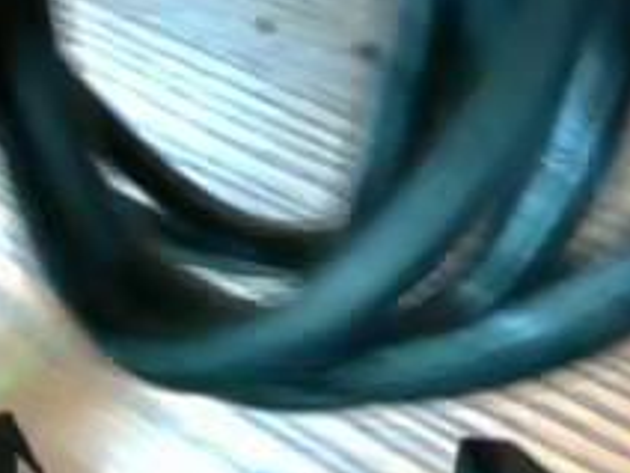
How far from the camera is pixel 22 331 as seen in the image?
1.205ft

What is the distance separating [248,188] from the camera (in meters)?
0.275

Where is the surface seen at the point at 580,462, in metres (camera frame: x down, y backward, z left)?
(0.056, -0.254, -0.066)

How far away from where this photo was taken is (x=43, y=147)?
0.364 feet

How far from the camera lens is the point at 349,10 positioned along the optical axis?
0.762 ft

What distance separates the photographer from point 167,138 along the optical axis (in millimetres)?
283

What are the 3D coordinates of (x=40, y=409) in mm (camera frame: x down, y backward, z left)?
(67, -384, 109)

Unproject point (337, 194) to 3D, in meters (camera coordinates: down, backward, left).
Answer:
(-0.012, -0.258, -0.006)

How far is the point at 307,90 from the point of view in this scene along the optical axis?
0.818 feet

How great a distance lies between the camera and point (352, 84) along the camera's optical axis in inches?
9.50

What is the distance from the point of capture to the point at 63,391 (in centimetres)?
36.9

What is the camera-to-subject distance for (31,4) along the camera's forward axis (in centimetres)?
10.9
